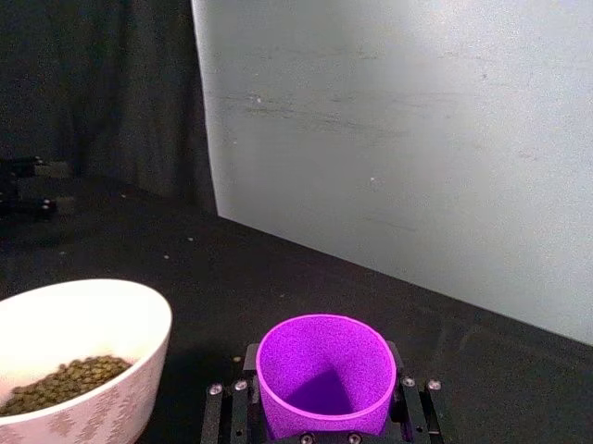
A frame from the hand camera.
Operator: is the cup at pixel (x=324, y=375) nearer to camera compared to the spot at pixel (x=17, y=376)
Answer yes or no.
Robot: Yes
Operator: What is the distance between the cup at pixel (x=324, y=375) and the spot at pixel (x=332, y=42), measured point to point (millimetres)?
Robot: About 726mm
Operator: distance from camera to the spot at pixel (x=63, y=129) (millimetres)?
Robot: About 821mm
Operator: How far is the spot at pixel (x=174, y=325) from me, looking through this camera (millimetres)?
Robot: About 375mm
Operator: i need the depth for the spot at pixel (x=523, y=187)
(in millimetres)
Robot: About 608mm
